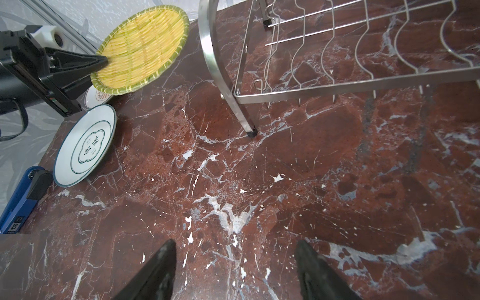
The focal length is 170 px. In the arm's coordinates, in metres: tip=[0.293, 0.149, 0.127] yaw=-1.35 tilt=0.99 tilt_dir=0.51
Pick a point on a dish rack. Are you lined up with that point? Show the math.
Dish rack: pixel (420, 79)
Spot straight below the gripper: (273, 244)
Error right in the picture ≈ 0.134 m
Error up in the picture ≈ 0.101 m
Picture right, in the arm's axes = (cos(yaw), sin(yaw)) = (cos(-1.35), sin(-1.35)) = (0.219, -0.976)
Picture up, in the arm's axes = (-sin(yaw), cos(yaw)) = (0.976, 0.219)
Move = error right × picture right + error up × picture up = 0.134 × (0.219, -0.976) + 0.101 × (0.976, 0.219) = (0.128, -0.109) m
Goal = tip + move = (0.293, 0.149) + (0.128, -0.109) = (0.421, 0.040) m
Distance to move = √(0.128² + (-0.109)²) = 0.168 m
Lined up (within 0.02 m)? 0.168 ≥ 0.02, so no
